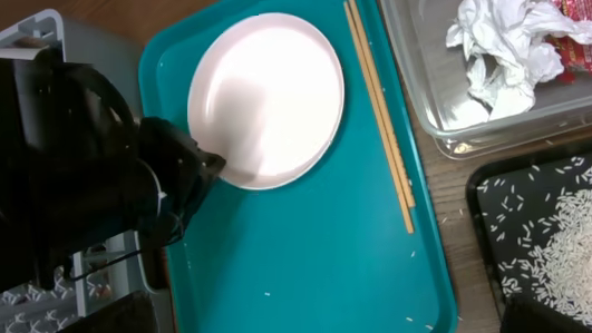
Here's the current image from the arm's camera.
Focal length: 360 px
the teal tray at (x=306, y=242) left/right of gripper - Left
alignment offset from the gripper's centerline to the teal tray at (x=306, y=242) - 2.3 centimetres to the left / 14.4 centimetres down
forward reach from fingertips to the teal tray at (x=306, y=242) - 24.2 centimetres
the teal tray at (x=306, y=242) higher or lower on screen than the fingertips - Higher
